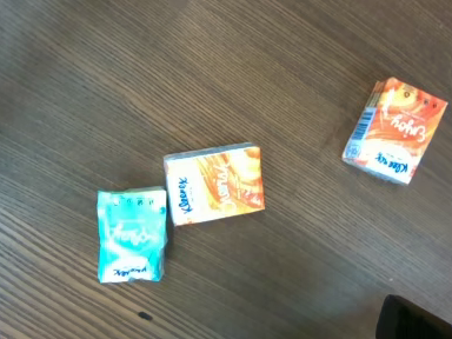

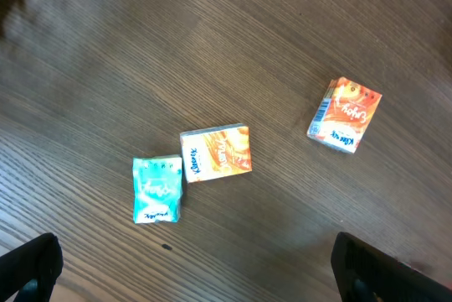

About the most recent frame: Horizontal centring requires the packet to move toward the right.
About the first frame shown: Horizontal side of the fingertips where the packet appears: left
